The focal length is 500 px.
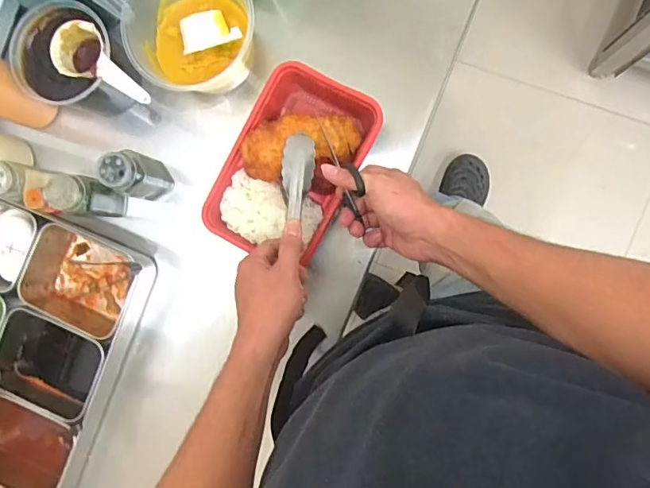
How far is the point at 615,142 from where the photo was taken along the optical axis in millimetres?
1249

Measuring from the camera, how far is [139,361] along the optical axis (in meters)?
0.631

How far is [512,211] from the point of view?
4.373 feet

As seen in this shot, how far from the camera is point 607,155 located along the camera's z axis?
4.146ft

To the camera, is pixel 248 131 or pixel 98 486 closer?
pixel 248 131

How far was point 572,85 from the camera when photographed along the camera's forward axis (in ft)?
4.185

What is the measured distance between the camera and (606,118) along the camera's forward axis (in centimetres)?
123.0

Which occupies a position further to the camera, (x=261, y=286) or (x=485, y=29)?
(x=485, y=29)

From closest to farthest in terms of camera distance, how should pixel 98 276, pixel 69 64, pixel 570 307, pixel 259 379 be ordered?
pixel 570 307
pixel 259 379
pixel 69 64
pixel 98 276

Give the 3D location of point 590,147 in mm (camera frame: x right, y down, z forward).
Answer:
(674, -245, 1264)

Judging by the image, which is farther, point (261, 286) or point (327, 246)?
point (327, 246)

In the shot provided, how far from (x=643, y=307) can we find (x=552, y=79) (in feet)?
3.699

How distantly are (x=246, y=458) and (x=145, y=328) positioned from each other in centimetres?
29.2

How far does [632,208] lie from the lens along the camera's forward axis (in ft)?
4.285

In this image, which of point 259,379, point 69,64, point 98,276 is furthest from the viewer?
point 98,276

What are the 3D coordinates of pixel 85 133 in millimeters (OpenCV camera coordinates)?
(-321, -148, 669)

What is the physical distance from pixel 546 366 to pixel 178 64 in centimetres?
49.5

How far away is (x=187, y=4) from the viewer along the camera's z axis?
57.1cm

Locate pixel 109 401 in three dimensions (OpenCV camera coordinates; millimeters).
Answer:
(-273, 199, 631)

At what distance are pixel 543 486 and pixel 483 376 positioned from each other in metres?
0.082

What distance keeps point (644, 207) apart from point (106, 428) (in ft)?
4.393

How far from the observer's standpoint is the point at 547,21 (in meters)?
1.257

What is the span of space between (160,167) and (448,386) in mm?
457
